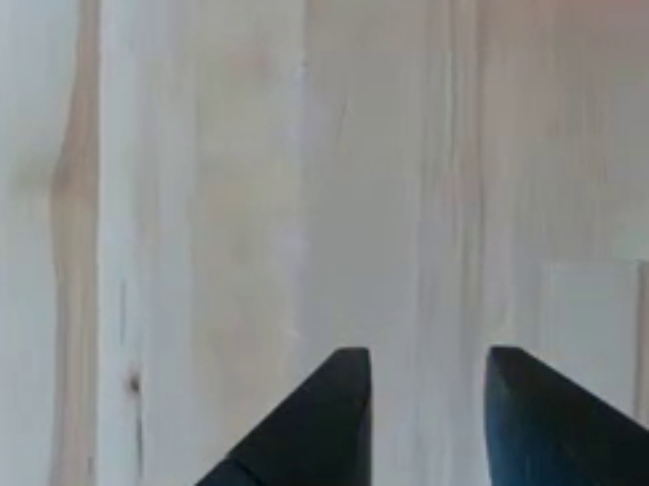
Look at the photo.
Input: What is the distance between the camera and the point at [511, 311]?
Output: 30.7 cm
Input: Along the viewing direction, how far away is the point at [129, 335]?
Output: 35.6 cm
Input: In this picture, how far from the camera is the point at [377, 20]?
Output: 31.8 cm
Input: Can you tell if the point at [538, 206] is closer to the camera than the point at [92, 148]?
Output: Yes
